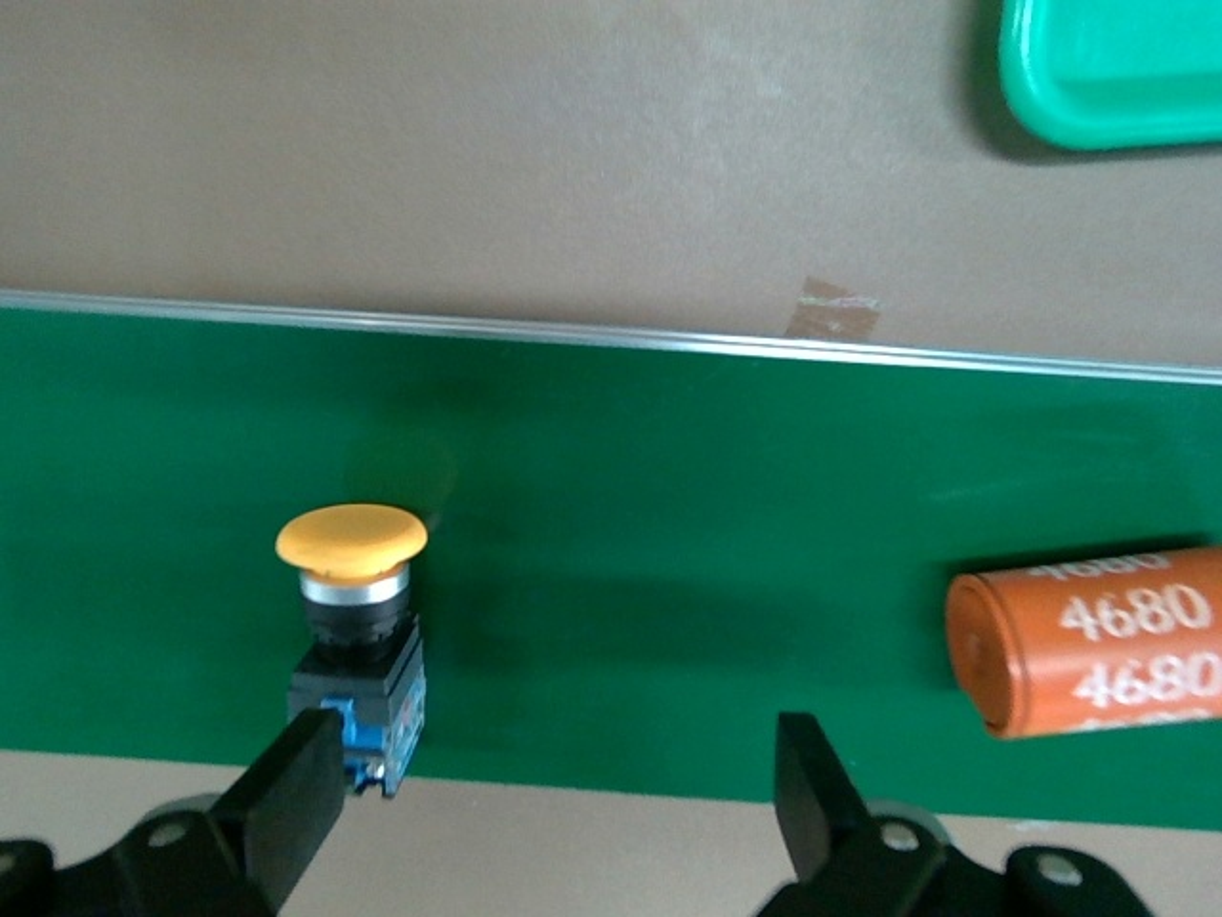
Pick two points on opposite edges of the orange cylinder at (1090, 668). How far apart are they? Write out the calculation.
True size ≈ 4.5 cm
Edge pixels: (1080, 561), (1097, 729)
Apparent size = √((1097 − 1080)² + (729 − 561)²) = 169 px
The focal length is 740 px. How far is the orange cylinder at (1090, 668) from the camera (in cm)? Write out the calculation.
Depth = focal length × true size ÷ apparent size = 740 × 4.5 ÷ 169 = 19.7 cm
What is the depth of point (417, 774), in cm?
24.2
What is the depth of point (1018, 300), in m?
0.26
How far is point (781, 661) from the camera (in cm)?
22.7
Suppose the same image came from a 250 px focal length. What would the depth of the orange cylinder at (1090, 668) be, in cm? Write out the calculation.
Depth = focal length × true size ÷ apparent size = 250 × 4.5 ÷ 169 = 6.7 cm
